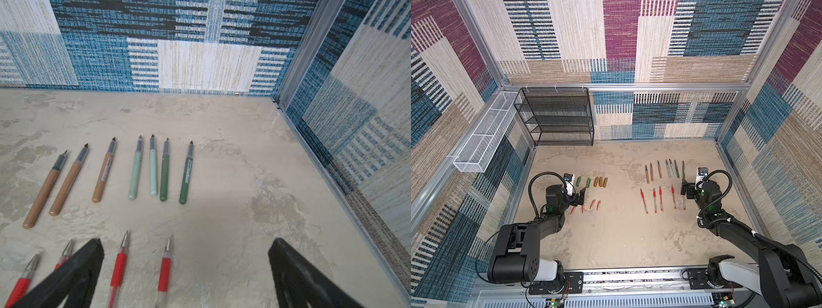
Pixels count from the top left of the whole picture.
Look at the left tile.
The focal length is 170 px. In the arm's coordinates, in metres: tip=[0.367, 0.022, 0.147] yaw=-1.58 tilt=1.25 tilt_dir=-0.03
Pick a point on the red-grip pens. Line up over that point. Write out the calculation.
Red-grip pens: pixel (119, 266)
Spot straight below the gripper: (177, 294)
Gap right in the image ≈ -0.066 m
Gap up in the image ≈ 0.022 m
Image right, in the arm's axes = (cos(yaw), sin(yaw)) = (cos(-1.58), sin(-1.58)) = (-0.009, -1.000)
Image up, in the arm's axes = (-sin(yaw), cos(yaw)) = (1.000, -0.009)
Move = gap right × image right + gap up × image up = -0.066 × (-0.009, -1.000) + 0.022 × (1.000, -0.009) = (0.023, 0.066) m
Goal = tip + move = (0.367, 0.022) + (0.023, 0.066) = (0.390, 0.088) m
Length of the move = √(0.023² + 0.066²) = 0.070 m
Already lined up (within 0.02 m)? 0.070 ≥ 0.02, so no
